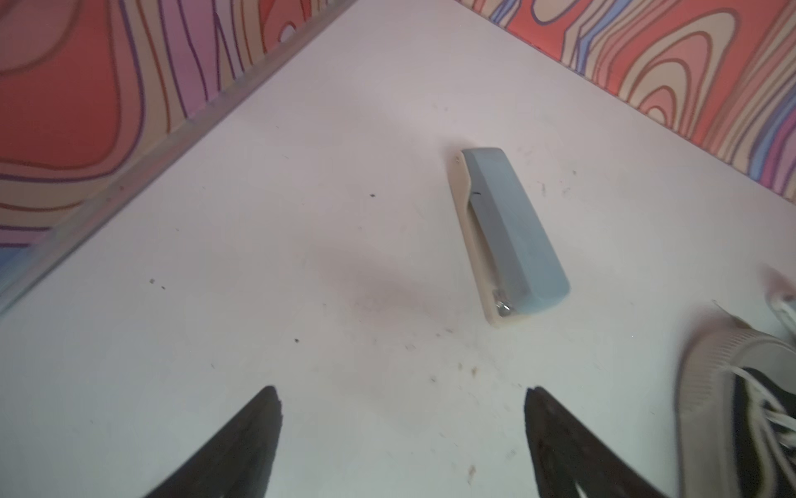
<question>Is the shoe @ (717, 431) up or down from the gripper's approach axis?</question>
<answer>down</answer>
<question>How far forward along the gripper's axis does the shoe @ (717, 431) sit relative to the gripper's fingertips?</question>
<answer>6.7 cm</answer>
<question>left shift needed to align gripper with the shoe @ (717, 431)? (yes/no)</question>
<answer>no</answer>
